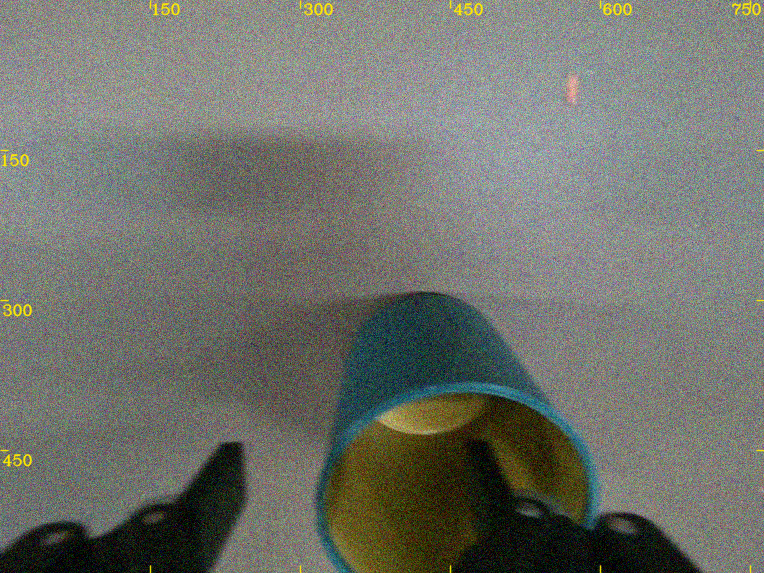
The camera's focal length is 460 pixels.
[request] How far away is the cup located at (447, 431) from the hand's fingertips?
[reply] 2.9 inches
